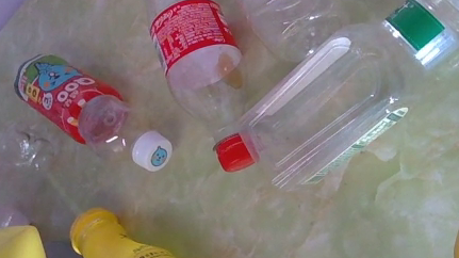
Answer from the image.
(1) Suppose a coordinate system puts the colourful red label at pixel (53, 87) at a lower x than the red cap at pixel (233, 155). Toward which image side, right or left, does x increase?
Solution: Right.
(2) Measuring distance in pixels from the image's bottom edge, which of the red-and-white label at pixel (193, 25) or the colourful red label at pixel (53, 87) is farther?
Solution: The red-and-white label.
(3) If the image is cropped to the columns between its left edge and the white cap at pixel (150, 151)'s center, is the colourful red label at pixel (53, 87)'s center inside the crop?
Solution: Yes.
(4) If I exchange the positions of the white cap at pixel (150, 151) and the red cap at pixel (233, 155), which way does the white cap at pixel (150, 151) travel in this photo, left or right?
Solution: Right.
